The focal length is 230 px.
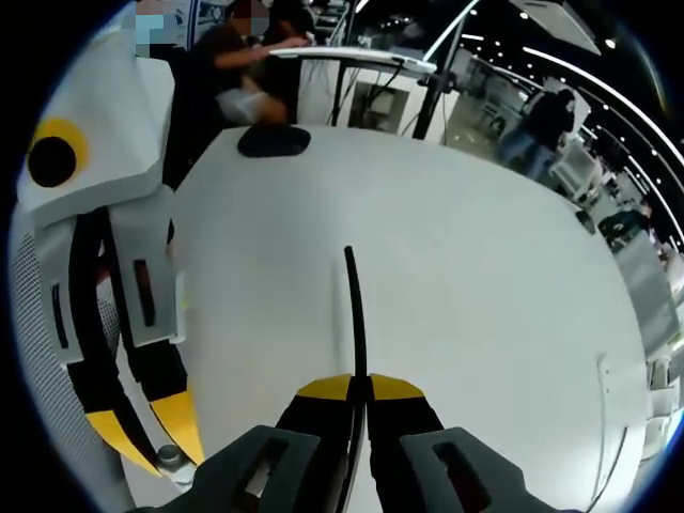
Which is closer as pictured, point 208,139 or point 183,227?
point 183,227

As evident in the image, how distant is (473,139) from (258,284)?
3.650m

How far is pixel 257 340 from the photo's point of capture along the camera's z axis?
5.42 inches

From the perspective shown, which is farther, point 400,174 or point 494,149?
point 494,149

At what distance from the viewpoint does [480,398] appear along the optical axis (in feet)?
0.439

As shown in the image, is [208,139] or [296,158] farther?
[208,139]

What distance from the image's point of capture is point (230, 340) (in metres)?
0.133

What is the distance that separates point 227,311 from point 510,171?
585 mm

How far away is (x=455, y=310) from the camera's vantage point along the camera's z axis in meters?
0.175

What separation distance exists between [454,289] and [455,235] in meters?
0.070

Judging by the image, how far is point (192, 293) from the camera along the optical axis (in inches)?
5.71

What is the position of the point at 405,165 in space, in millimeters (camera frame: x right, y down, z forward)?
(76, -143, 294)

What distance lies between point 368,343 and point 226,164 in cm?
27.0

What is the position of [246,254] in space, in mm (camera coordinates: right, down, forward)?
(-87, -9, 172)

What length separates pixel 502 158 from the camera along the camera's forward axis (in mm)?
2347

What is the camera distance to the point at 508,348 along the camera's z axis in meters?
0.160

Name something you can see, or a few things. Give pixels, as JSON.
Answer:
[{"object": "black cable", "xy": [356, 304]}]

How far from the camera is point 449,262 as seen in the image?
204 mm
